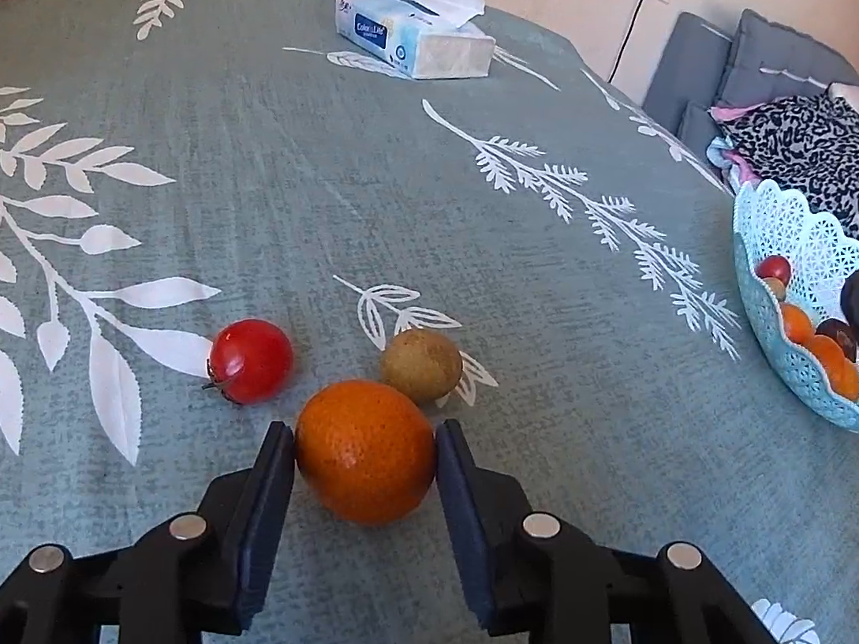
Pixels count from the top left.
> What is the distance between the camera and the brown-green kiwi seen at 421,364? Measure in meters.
About 0.158 m.
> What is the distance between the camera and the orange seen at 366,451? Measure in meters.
About 0.109 m.
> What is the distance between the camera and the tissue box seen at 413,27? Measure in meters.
About 0.335 m.
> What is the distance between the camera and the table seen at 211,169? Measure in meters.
About 0.240 m.
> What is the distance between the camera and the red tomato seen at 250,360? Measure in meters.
About 0.148 m.
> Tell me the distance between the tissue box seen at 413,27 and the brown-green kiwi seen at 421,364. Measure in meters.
Estimated: 0.299 m.
